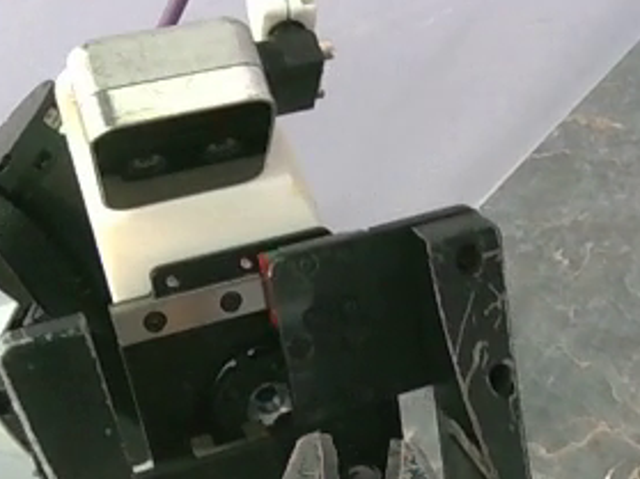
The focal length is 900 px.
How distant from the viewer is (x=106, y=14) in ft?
2.29

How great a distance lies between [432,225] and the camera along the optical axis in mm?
235

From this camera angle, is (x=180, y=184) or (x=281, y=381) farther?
(x=281, y=381)

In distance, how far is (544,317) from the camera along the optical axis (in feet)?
1.95

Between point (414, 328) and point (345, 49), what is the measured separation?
0.53 meters

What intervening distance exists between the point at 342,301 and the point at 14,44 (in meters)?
0.54

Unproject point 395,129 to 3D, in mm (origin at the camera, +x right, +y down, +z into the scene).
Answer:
(66, -93, 781)

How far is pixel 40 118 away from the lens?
28.2 cm

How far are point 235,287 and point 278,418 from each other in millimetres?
41

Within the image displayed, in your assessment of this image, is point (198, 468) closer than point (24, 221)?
Yes

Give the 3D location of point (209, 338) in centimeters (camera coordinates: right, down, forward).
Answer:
(-2.9, 2.6, 23.8)

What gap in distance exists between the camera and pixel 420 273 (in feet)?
0.77

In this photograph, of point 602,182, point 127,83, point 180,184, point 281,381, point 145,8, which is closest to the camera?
point 127,83

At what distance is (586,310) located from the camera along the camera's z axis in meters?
0.57

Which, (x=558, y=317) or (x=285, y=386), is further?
(x=558, y=317)

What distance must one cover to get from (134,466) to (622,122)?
1.727 ft

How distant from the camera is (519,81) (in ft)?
2.58

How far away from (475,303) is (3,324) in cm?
22.4

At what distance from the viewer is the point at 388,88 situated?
2.511 ft

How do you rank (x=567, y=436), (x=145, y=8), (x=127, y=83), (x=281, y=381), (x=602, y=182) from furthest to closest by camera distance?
(x=145, y=8) > (x=602, y=182) > (x=567, y=436) > (x=281, y=381) > (x=127, y=83)

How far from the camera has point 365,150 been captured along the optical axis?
2.569 feet

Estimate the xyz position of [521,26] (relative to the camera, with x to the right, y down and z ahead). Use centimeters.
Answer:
(17.2, -17.9, 76.9)

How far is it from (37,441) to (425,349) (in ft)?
0.34
